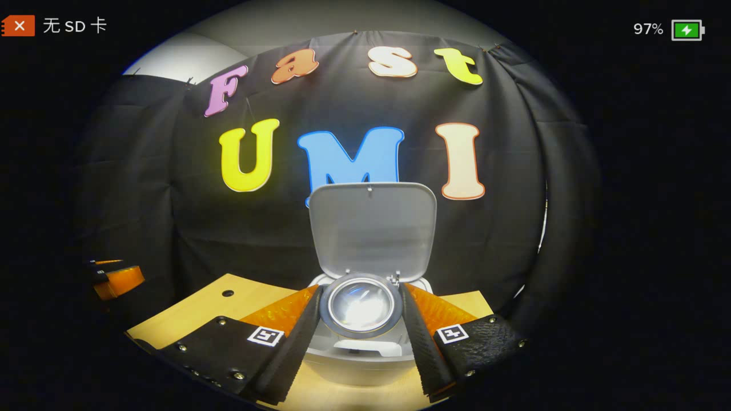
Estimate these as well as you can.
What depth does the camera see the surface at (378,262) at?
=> The depth is 29.6 centimetres.
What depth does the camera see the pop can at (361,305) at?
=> The depth is 11.4 centimetres.
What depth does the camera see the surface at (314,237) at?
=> The depth is 30.0 centimetres.
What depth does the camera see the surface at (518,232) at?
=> The depth is 52.1 centimetres.
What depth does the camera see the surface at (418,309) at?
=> The depth is 9.6 centimetres.
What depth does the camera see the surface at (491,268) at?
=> The depth is 56.7 centimetres.
